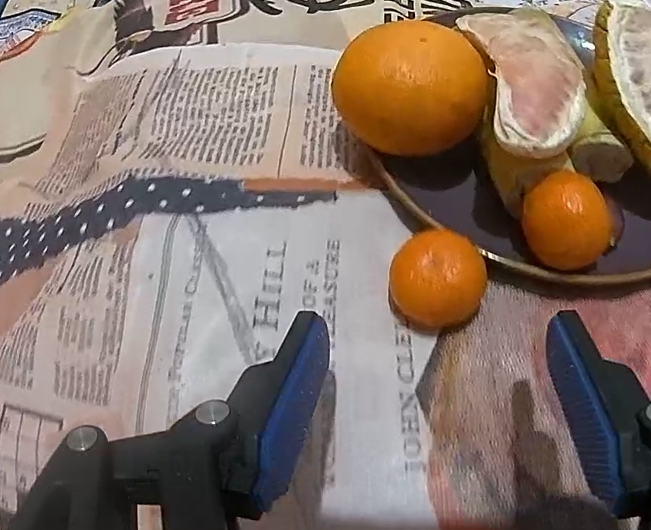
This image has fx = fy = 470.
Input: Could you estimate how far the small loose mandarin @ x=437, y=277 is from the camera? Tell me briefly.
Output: The depth is 15.1 cm.
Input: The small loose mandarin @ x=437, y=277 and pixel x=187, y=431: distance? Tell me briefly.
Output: approx 9.8 cm
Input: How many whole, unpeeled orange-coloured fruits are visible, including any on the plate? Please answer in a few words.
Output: Three fruits
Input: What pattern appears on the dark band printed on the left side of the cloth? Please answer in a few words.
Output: White polka dots
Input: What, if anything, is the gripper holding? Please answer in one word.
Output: Nothing
